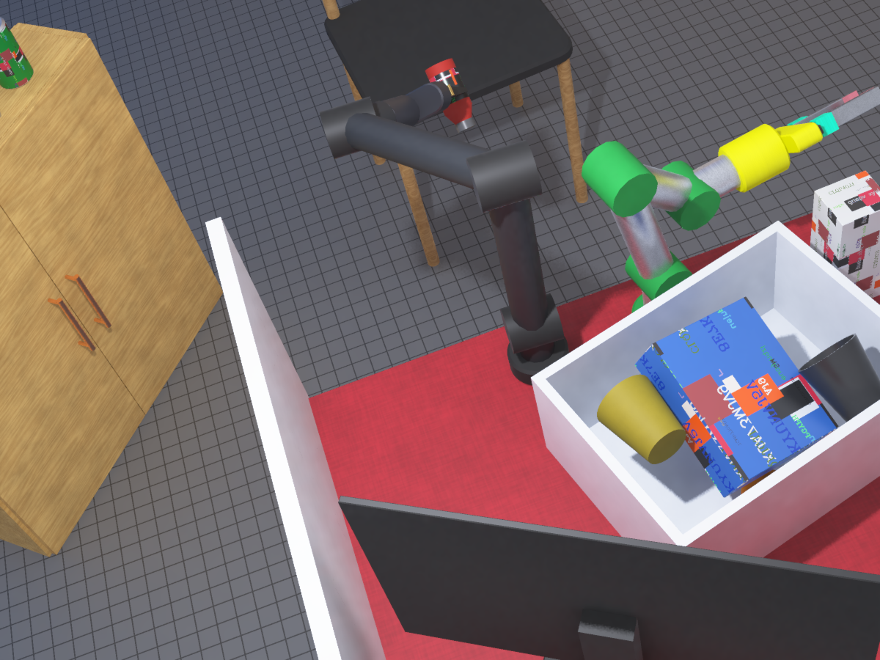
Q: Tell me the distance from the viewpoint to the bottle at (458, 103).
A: 187 cm
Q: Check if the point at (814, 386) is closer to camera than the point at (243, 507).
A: Yes
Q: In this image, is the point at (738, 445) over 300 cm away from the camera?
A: No
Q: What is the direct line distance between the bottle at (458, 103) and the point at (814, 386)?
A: 70 cm
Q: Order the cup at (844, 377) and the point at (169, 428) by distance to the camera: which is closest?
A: The cup at (844, 377)
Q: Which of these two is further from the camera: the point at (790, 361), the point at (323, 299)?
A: The point at (323, 299)
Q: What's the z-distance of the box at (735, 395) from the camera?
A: 150 cm
